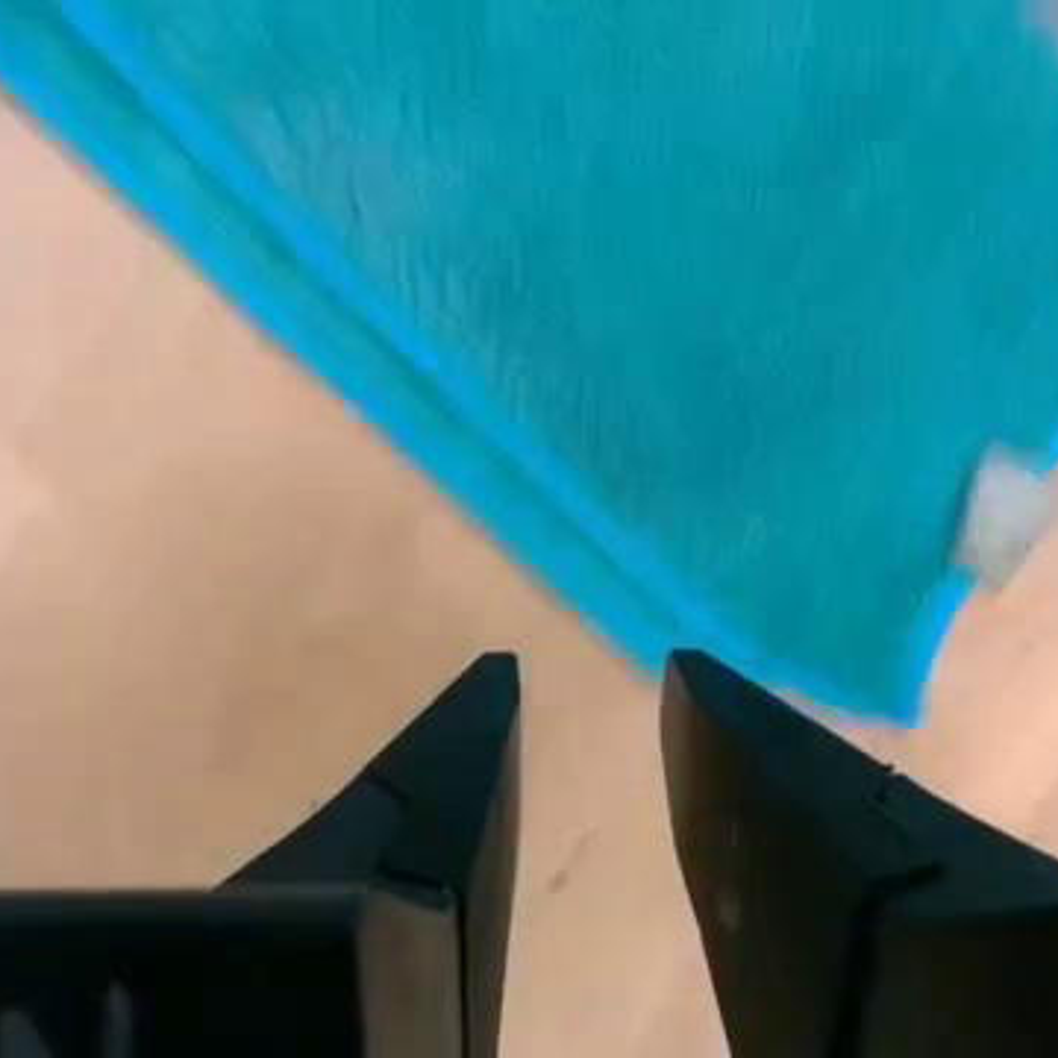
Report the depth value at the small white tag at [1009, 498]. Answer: Approximately 19.5 cm
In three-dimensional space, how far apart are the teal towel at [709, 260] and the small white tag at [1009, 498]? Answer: Approximately 8.2 cm
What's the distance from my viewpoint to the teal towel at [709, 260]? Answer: Approximately 17.4 cm
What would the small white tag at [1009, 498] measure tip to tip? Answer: Approximately 2.6 cm
